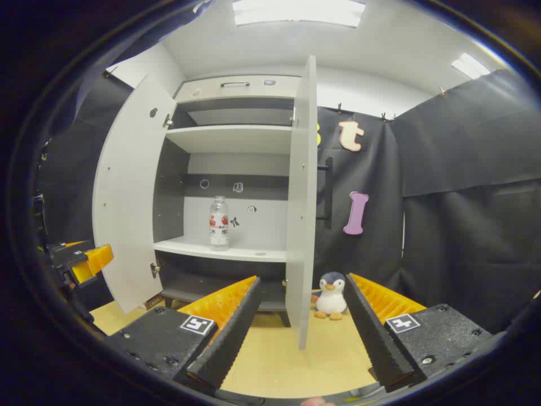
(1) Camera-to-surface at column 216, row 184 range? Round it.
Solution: 82 cm
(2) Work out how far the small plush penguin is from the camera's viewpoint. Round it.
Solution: 64 cm
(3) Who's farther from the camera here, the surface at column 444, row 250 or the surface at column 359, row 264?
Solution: the surface at column 359, row 264
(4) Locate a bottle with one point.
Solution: column 218, row 223
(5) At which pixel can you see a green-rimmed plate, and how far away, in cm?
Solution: no green-rimmed plate in view
